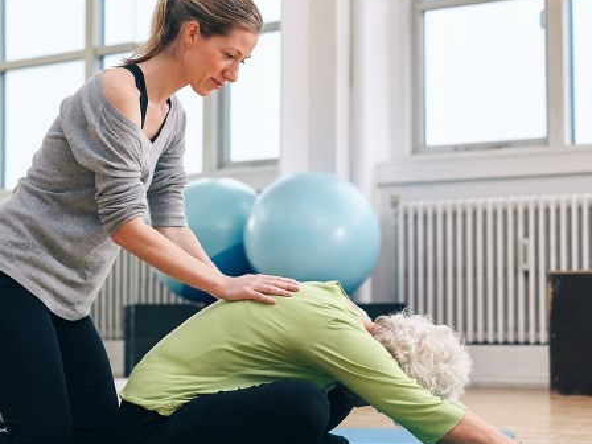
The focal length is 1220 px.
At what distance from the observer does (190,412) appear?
220cm

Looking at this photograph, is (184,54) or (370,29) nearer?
(184,54)

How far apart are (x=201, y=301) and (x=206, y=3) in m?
3.02

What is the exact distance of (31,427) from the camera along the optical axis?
7.61 ft

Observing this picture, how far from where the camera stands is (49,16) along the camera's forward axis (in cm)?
542

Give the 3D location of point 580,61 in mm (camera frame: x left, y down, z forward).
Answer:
(-1348, -761, 5687)

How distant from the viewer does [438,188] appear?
5.81 metres

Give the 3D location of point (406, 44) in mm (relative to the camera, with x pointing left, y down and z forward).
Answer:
(-559, -901, 6143)

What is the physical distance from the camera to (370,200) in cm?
591

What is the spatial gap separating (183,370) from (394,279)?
3.67m

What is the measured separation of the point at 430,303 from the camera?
18.7 feet

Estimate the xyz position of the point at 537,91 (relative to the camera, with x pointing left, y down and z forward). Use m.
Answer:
(-1.16, -0.63, 5.78)

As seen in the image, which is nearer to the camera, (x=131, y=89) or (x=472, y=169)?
(x=131, y=89)

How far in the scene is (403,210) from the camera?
5.78 metres

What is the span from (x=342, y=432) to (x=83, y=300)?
109 centimetres

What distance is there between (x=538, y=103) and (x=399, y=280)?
3.55 ft

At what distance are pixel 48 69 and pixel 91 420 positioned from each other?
10.5ft

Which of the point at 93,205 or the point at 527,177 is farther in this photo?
the point at 527,177

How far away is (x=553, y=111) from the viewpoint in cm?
563

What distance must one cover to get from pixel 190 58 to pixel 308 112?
3.61m

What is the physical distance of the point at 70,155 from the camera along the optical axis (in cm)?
234
